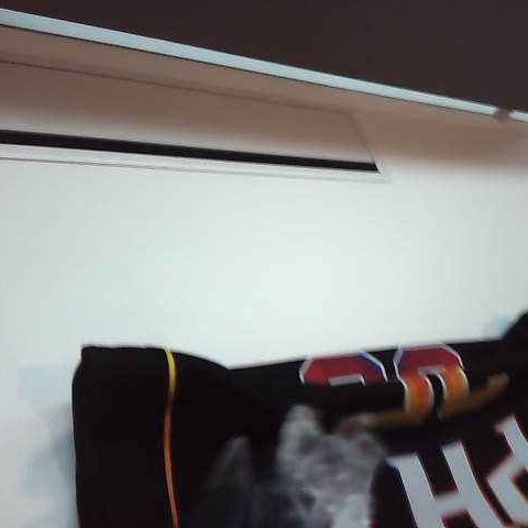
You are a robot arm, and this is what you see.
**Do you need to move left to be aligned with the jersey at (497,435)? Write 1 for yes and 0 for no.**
0

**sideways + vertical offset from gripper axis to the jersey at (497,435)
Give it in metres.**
right: 0.156 m, down: 0.224 m

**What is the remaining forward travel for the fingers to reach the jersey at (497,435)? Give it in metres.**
around 0.213 m

